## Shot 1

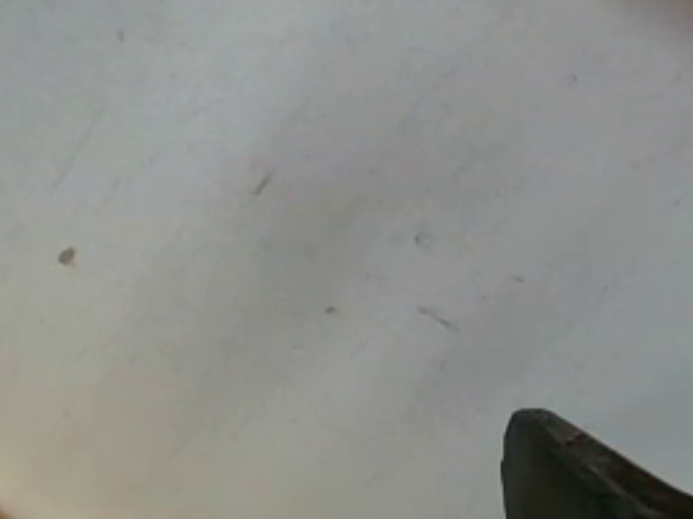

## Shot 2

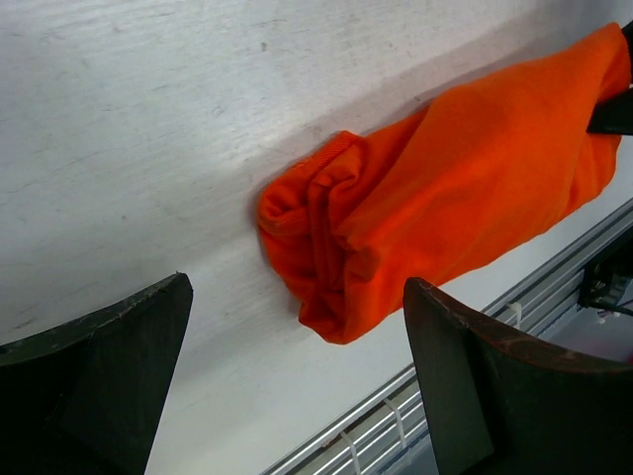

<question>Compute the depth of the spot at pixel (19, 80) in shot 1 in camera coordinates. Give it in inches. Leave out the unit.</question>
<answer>10.9</answer>
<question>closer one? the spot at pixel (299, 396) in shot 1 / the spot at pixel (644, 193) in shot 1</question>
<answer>spot at pixel (644, 193) in shot 1</answer>
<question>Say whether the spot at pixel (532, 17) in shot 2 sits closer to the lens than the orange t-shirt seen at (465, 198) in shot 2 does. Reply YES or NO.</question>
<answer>NO</answer>
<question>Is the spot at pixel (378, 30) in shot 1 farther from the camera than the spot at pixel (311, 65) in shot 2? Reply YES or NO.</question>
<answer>YES</answer>
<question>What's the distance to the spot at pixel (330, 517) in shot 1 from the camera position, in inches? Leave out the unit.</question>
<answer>12.8</answer>
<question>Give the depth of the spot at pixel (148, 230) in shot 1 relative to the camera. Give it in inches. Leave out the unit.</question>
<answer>11.4</answer>
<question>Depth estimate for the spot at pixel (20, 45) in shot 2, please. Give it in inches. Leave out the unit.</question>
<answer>4.6</answer>
